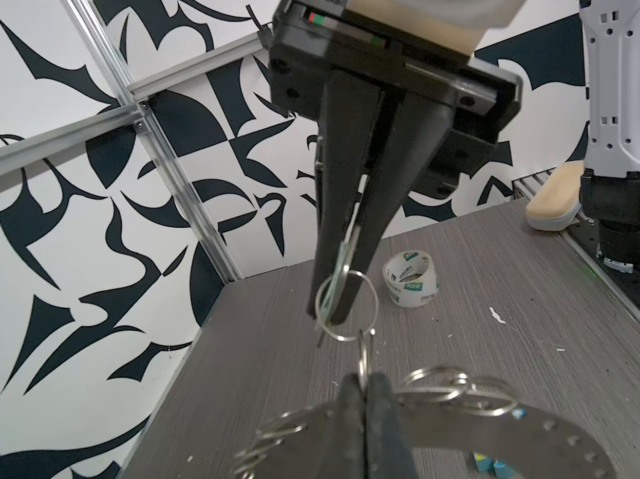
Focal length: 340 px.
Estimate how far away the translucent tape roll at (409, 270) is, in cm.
56.1
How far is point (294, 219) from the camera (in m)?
0.83
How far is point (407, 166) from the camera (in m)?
0.12
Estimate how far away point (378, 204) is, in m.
0.12
